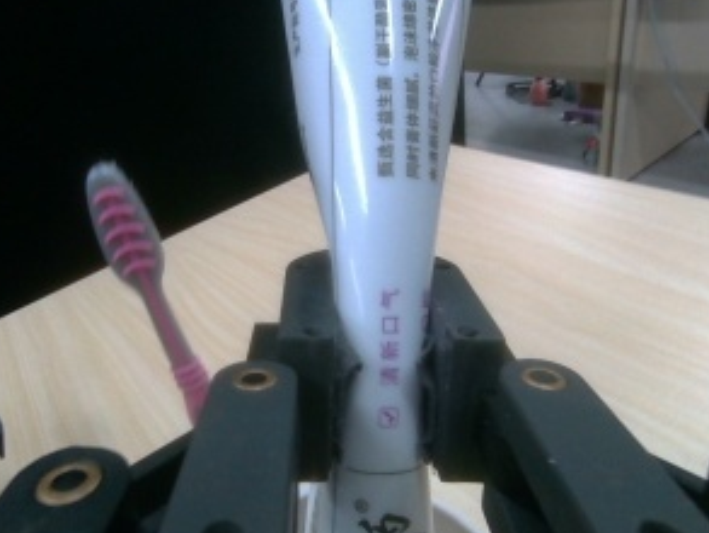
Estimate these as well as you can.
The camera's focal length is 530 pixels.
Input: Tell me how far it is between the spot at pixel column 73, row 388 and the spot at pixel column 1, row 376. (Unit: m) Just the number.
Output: 0.072
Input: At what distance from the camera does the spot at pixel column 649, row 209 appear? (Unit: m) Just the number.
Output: 0.408
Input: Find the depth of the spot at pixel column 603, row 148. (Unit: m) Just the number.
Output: 1.715
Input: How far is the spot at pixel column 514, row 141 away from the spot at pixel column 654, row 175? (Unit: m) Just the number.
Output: 0.584
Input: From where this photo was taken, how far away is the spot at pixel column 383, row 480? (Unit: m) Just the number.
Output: 0.084
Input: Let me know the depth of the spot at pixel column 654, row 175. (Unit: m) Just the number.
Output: 1.812
